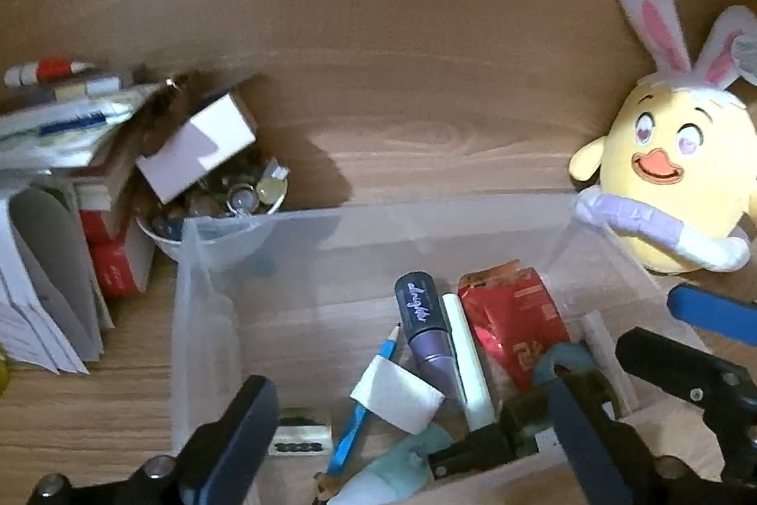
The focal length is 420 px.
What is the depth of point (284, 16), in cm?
24.3
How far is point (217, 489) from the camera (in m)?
0.071
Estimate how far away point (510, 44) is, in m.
0.304
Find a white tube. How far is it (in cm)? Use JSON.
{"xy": [605, 348], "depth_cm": 23.4}
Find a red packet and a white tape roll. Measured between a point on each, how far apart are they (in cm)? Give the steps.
Red packet: pixel (515, 327), depth ~ 25.5 cm
White tape roll: pixel (398, 396), depth ~ 18.9 cm
Gap across the image ~ 7.4 cm
Depth gap = 25.5 - 18.9 = 6.6 cm
Total distance = sqrt(gap across the image**2 + depth gap**2) = sqrt(7.4**2 + 6.6**2) = 9.9 cm
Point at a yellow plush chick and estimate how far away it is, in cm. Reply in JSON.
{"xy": [682, 177], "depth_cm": 28.0}
